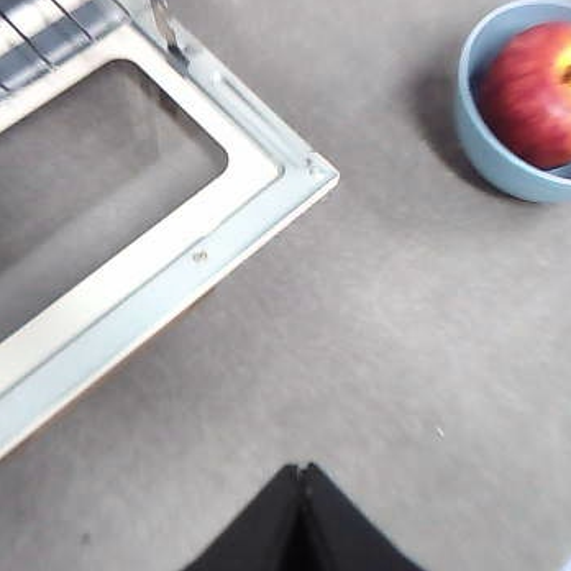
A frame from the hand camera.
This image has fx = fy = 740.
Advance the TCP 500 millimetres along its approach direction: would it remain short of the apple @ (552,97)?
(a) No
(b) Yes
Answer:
(a) No
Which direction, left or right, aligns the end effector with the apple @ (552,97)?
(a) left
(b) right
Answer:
(b) right
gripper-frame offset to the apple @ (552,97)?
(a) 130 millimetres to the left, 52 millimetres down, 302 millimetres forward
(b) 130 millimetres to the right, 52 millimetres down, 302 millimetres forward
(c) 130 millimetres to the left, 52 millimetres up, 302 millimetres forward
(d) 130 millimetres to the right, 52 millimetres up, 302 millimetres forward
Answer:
(d) 130 millimetres to the right, 52 millimetres up, 302 millimetres forward
